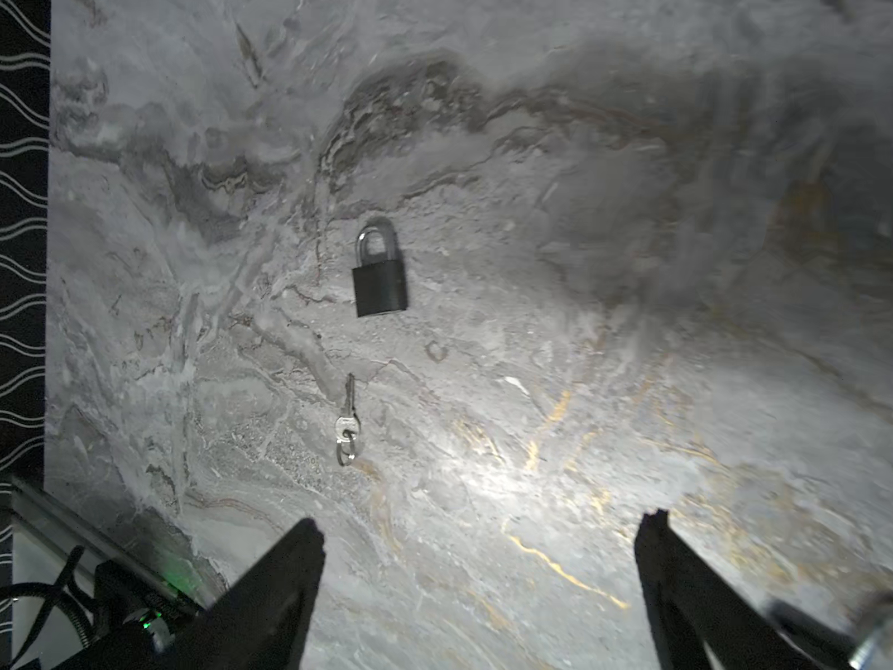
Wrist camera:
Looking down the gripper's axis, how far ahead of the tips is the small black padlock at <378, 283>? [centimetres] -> 14.5
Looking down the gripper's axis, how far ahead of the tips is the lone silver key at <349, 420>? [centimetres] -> 13.0
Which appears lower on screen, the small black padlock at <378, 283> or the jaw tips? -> the jaw tips
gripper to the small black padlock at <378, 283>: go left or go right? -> left
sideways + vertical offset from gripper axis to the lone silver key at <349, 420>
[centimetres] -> left: 8.2, down: 7.2
